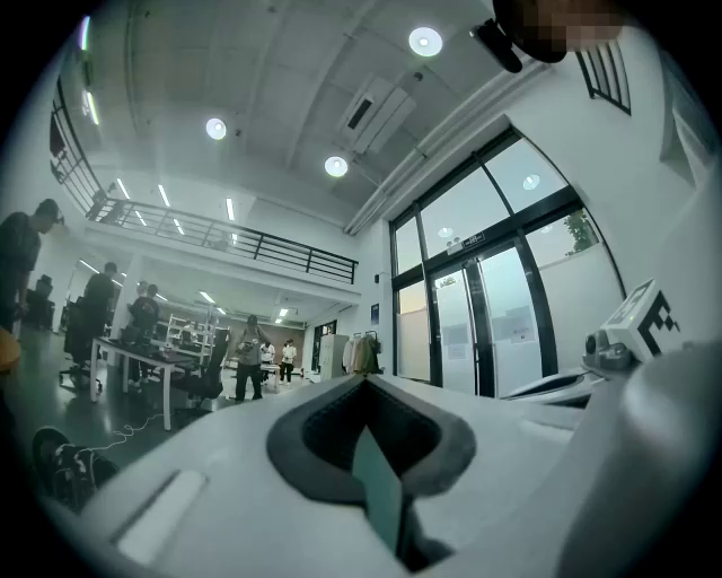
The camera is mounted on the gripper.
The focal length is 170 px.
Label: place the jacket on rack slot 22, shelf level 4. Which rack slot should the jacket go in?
The jacket should go in rack slot 22.

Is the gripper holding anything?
No clear object is being held; only a flat greenish piece is visible in the dark opening at the front.

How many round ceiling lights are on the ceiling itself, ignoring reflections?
There are three round lights on the ceiling.

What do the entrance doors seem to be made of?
They seem to be made of glass with dark frames.

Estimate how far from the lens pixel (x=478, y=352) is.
1.84 m

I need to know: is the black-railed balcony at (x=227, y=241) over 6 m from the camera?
No

